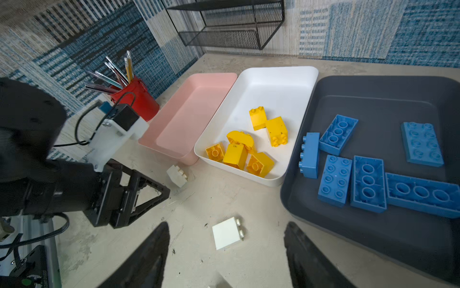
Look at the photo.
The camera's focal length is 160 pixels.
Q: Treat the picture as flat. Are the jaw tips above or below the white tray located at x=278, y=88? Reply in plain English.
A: In the picture, the jaw tips are below the white tray located at x=278, y=88.
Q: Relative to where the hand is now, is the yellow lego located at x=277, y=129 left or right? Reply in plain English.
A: The yellow lego located at x=277, y=129 is positioned to the gripper's right.
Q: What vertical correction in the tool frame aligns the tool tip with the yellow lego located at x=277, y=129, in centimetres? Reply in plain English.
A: The up/down offset of the yellow lego located at x=277, y=129 from the tool axis, in the gripper's own frame, is 2.6 centimetres down.
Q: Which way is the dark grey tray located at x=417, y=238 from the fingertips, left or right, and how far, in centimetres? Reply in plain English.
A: Measured sideways from the fingers, the position of the dark grey tray located at x=417, y=238 is 21.9 centimetres to the right.
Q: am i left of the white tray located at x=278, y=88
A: yes
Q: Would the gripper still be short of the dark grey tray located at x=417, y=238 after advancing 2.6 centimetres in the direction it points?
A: yes
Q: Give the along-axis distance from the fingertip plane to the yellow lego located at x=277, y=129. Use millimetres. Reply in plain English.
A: Ignoring sideways offset, the yellow lego located at x=277, y=129 is ahead of the fingertips along the gripper's axis by 213 millimetres.
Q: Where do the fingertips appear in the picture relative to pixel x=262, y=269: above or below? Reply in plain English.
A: The fingertips appear above pixel x=262, y=269 in the picture.
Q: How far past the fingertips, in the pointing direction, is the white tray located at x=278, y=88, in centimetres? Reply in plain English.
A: Depth-wise, along the approach, the white tray located at x=278, y=88 lies in front of the fingers by 35.9 centimetres.
